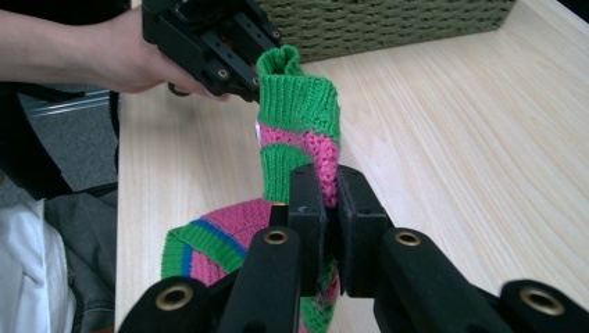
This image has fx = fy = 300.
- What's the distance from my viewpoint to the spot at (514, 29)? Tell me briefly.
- 39.5 cm, roughly.
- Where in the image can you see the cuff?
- (295, 110)
